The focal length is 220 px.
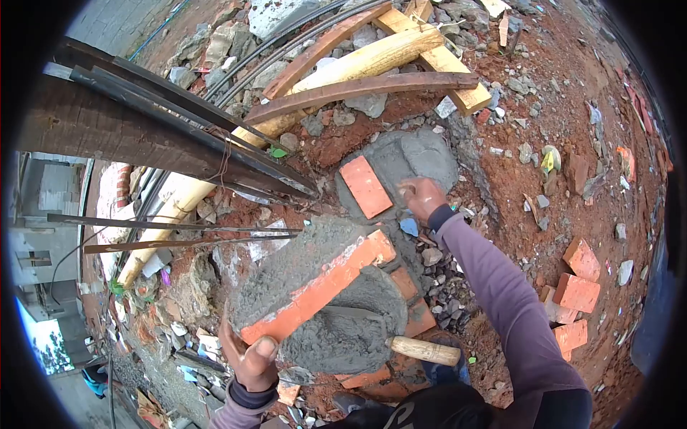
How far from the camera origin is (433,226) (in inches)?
15.13

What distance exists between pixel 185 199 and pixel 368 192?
0.47m

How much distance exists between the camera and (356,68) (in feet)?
1.07

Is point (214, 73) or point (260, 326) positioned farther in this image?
point (214, 73)

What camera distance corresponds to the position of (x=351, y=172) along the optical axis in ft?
1.93

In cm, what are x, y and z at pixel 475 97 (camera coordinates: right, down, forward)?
(22.4, -21.2, 28.9)

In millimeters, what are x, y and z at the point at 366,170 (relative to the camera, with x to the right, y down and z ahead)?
(53, -133, 576)

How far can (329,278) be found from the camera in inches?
7.81

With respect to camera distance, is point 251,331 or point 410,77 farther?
point 410,77

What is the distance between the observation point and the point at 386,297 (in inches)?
13.91

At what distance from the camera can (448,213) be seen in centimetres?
38.2

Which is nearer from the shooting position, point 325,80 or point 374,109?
point 325,80

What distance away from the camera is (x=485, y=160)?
1.473 feet

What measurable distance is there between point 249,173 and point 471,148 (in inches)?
19.54

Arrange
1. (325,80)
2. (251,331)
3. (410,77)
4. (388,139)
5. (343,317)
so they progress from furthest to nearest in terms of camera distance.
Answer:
(388,139) > (343,317) > (325,80) > (410,77) > (251,331)

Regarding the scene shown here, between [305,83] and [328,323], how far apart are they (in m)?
0.45

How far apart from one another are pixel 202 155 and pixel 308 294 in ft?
0.53

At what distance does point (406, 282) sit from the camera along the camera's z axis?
0.49 meters

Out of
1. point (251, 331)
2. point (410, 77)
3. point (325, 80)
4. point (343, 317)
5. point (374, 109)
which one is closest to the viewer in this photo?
point (251, 331)

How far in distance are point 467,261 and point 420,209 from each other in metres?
0.13

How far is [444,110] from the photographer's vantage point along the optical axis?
49.6cm

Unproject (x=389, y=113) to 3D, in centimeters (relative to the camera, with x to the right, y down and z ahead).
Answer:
(11.0, -27.2, 50.6)

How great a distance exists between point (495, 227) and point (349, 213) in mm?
414
